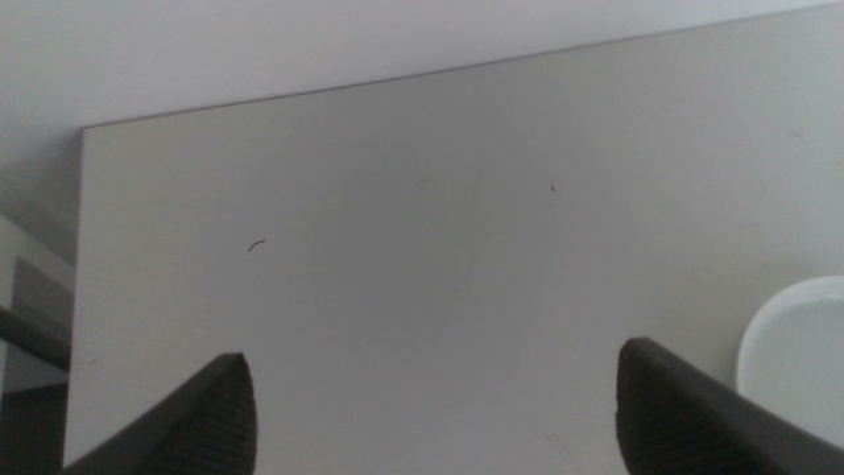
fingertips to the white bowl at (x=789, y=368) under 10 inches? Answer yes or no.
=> No
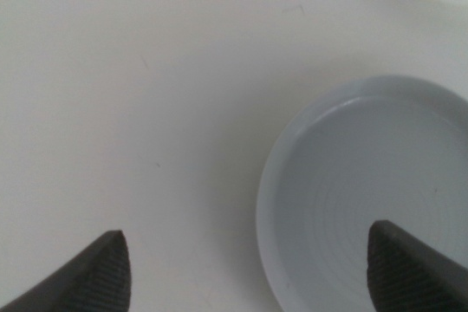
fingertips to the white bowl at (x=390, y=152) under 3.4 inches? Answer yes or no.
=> No
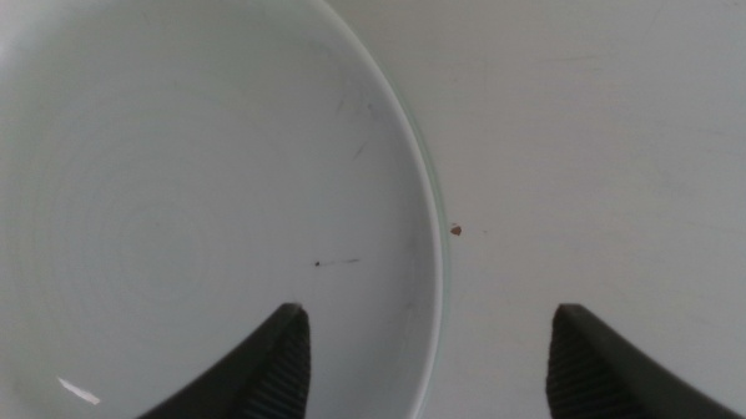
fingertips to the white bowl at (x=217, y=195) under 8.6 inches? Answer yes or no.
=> Yes
